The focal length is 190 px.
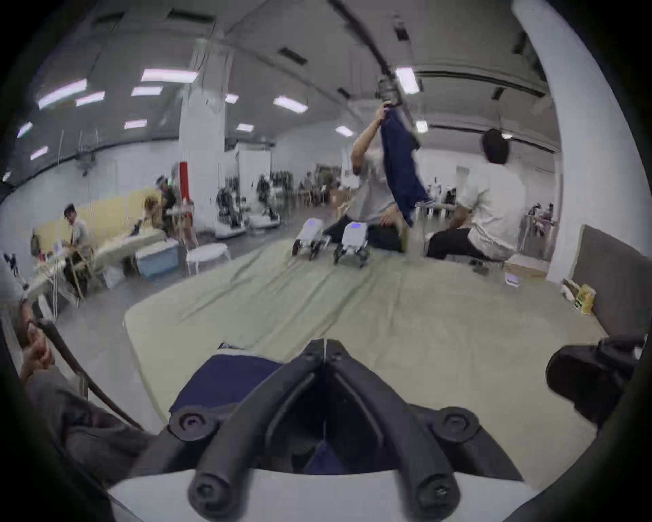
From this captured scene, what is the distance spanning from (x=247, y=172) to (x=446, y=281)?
16.969 ft

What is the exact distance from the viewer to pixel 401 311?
0.537 metres

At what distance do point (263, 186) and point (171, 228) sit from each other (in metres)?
2.033

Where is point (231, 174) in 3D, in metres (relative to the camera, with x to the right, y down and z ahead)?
(-2.484, -2.269, 4.331)

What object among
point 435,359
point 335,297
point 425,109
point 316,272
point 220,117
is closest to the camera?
point 435,359

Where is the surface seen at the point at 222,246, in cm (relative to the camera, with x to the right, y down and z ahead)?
(-77.8, -11.2, 131.6)

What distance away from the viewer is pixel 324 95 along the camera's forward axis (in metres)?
5.126

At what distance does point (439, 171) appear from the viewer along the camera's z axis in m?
6.710

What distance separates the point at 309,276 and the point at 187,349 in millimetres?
520

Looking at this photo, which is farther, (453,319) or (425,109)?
(425,109)

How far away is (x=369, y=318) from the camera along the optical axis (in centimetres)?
51.4

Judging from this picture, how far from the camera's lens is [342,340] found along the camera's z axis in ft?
1.446

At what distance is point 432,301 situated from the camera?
1.874 feet

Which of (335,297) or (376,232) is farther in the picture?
(376,232)

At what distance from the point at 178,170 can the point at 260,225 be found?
228.6cm

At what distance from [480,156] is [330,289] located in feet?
29.287

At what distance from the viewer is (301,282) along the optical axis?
0.728 metres

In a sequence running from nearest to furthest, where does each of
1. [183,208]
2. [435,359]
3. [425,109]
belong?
[435,359]
[183,208]
[425,109]

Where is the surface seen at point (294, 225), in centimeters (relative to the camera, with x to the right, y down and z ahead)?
(-74.0, -86.4, 446.5)

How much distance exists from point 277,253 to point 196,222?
3.517m

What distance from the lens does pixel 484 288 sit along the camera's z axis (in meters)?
0.619

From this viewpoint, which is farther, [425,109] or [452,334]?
[425,109]

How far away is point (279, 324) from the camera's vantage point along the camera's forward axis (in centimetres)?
49.9
